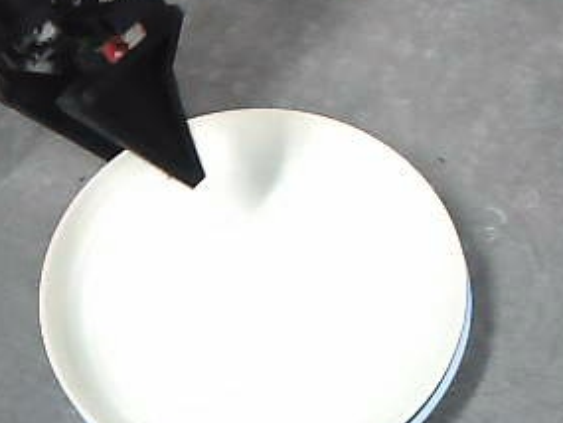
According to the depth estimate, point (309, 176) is 485 millimeters from the camera.
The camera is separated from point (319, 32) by 566 millimeters.
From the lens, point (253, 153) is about 486 millimeters away.
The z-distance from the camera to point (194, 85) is 549 millimeters.
